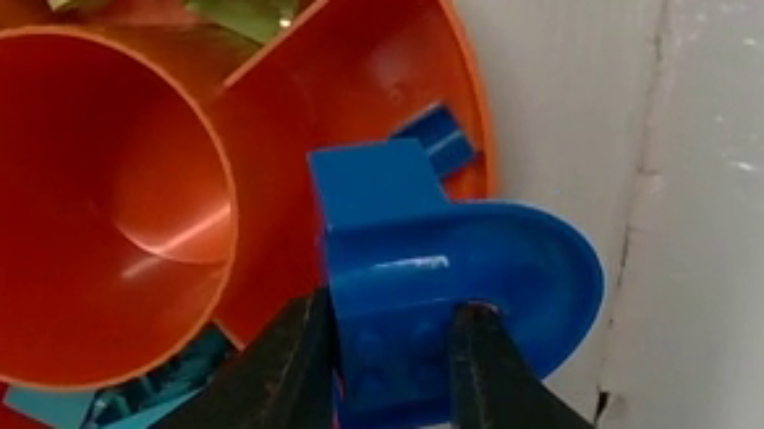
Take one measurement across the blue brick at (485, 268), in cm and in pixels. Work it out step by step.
True size ≈ 3.9 cm
Endpoints: (331, 294), (592, 251)
Apparent size = √((592 - 331)² + (294 - 251)²) = 265 px
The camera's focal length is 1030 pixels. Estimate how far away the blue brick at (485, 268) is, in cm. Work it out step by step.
Depth = focal length · true size / apparent size = 1030 · 3.9 / 265 = 15.2 cm
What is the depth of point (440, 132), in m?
0.206
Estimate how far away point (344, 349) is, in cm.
14.1
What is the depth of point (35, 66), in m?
0.184
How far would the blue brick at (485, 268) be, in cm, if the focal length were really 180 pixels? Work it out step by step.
Depth = focal length · true size / apparent size = 180 · 3.9 / 265 = 2.6 cm
